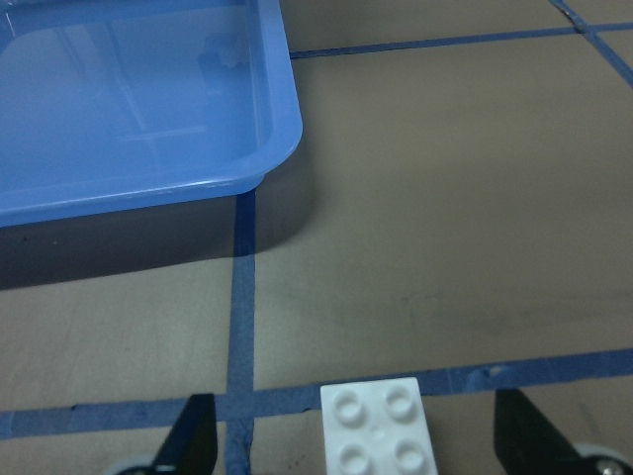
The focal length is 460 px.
Depth reading at the spot at pixel (161, 61)? Measure in centimetres. Number only.

33.4

Distance of the spot at pixel (331, 369) from the lens? Measure in centimetres. Number only.

17.4

How do the spot at pixel (336, 151) and the spot at pixel (142, 257) compare, which is closer to the camera?

spot at pixel (142, 257)

What's the camera's distance to the spot at pixel (561, 277)? Measure in centimetres. Number only.

19.3

